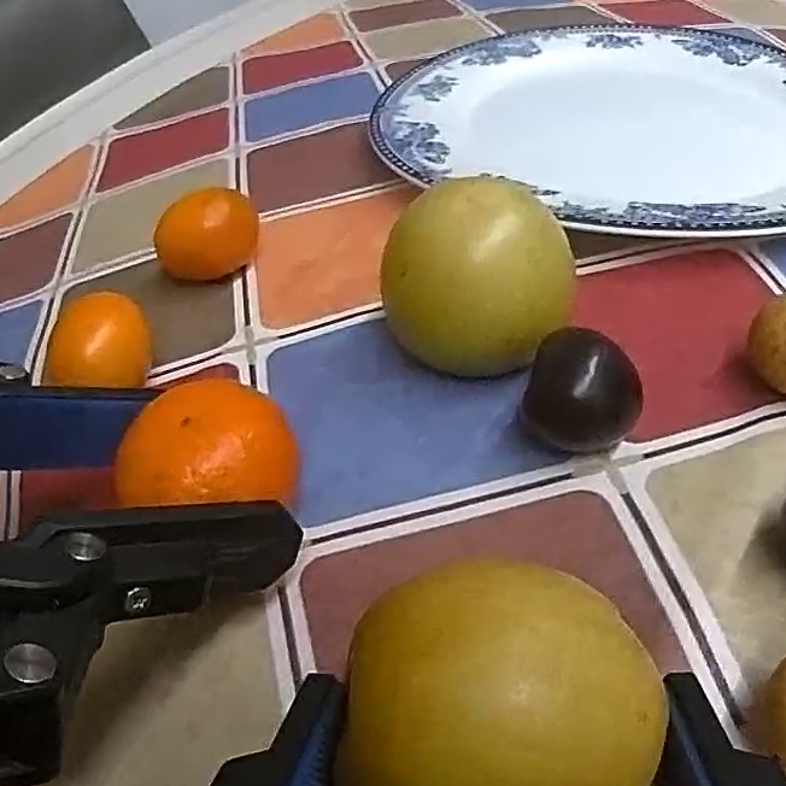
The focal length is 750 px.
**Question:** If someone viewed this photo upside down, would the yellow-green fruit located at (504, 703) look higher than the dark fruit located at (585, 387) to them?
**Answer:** yes

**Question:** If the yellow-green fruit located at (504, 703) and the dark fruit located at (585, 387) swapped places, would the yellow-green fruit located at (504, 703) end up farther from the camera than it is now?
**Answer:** yes

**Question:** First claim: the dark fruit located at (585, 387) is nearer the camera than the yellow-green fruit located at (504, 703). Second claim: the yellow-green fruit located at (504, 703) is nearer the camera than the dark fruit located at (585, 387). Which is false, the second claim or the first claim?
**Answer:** the first claim

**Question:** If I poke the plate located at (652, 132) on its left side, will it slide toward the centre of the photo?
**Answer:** no

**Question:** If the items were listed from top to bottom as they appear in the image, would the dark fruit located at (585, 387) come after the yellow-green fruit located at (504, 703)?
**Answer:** no

